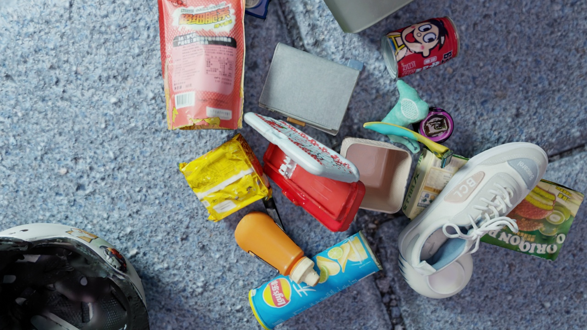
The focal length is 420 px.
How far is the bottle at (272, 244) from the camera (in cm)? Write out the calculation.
Opposite edges: (244, 216), (314, 286)
Actual size ≈ 15.2 cm
Size in the image = sqrt((314 - 244)^2 + (286 - 216)^2) = 99 px
Distance from the camera = focal length * actual size / size in the image = 420 * 15.2 / 99 = 64.5 cm
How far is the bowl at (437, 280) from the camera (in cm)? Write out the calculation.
Opposite edges: (400, 271), (472, 270)
Actual size ≈ 11.6 cm
Size in the image = sqrt((472 - 400)^2 + (271 - 270)^2) = 72 px
Distance from the camera = focal length * actual size / size in the image = 420 * 11.6 / 72 = 67.7 cm
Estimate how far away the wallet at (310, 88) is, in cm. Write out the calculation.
Opposite edges: (266, 75), (349, 100)
Actual size ≈ 13.0 cm
Size in the image = sqrt((349 - 266)^2 + (100 - 75)^2) = 87 px
Distance from the camera = focal length * actual size / size in the image = 420 * 13.0 / 87 = 62.8 cm
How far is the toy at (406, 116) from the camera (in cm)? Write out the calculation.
Opposite edges: (414, 88), (393, 142)
Actual size ≈ 8.6 cm
Size in the image = sqrt((414 - 393)^2 + (142 - 88)^2) = 58 px
Distance from the camera = focal length * actual size / size in the image = 420 * 8.6 / 58 = 62.3 cm
